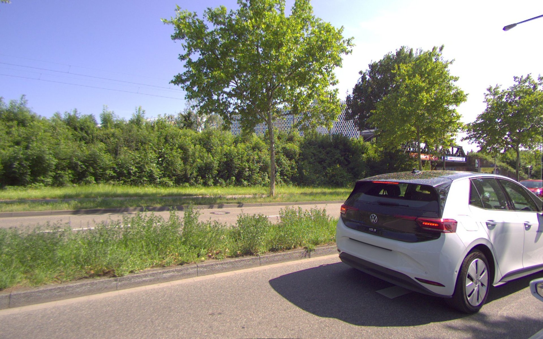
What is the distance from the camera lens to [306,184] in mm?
29802

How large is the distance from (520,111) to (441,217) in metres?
40.4

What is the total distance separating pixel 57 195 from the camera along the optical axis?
492 inches

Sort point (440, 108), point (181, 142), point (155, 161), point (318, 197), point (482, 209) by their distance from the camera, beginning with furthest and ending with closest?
point (181, 142)
point (155, 161)
point (440, 108)
point (318, 197)
point (482, 209)

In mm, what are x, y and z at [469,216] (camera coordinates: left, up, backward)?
(-2218, -492, -3161)

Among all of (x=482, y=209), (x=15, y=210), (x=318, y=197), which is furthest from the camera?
(x=318, y=197)

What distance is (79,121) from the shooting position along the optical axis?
24538 millimetres

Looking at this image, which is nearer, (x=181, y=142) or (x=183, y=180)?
(x=183, y=180)

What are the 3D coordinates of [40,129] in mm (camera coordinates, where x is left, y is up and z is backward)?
(17886, 3126, -21334)

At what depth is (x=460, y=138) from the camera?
3658cm

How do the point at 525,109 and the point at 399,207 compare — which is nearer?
the point at 399,207

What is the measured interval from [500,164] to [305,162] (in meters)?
52.6

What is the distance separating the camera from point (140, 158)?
75.0 ft

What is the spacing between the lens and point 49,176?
64.6 feet

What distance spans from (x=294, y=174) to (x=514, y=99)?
29.2 metres

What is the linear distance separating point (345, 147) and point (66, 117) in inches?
1253

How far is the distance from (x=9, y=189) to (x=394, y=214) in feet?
69.2

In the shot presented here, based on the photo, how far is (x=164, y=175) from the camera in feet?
75.7

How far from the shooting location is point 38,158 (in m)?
18.6

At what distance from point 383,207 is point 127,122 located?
2887 cm

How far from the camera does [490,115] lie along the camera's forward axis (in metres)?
31.2

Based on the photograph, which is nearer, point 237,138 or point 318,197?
point 318,197

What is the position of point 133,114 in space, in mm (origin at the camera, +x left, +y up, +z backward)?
(14523, 5695, -28980)
